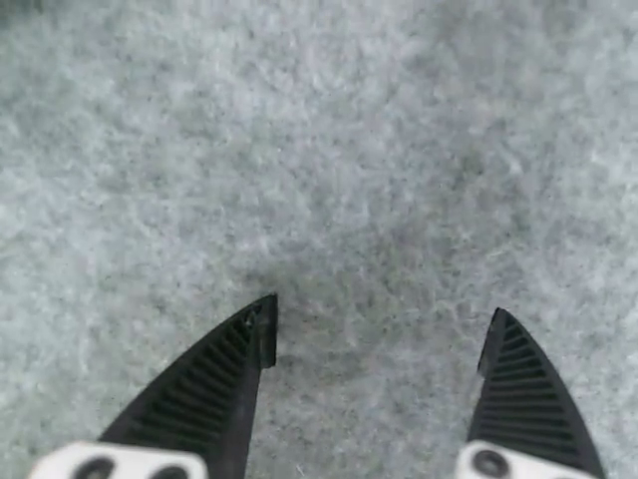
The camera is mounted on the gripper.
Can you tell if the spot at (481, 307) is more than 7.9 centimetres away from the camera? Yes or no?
yes
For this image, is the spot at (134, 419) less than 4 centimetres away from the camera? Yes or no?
no
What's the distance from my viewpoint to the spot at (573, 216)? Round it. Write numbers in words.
fourteen centimetres
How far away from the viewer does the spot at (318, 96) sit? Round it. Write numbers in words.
thirteen centimetres
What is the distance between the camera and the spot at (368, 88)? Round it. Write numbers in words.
thirteen centimetres
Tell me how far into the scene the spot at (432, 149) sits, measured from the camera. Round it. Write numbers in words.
fourteen centimetres
